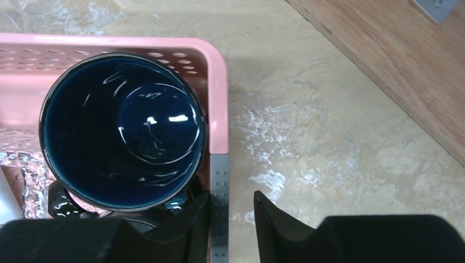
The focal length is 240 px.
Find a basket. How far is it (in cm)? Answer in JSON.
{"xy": [38, 56], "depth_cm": 15.7}
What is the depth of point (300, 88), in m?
0.22
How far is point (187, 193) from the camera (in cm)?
14.5
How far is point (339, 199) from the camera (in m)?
0.23
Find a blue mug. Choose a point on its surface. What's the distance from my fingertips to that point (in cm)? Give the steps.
Where the fingertips would meet: pixel (232, 193), depth ≈ 14.6 cm
Blue mug: pixel (123, 125), depth ≈ 18.3 cm
Forward = object depth - fingertip depth = 18.3 - 14.6 = 3.7 cm
Right of the fingertips ≈ -8.5 cm
Down from the fingertips ≈ -4.3 cm
Straight-line distance = √(forward² + right² + down²) = √(3.7² + (-8.5)² + (-4.3)²) = 10.2 cm
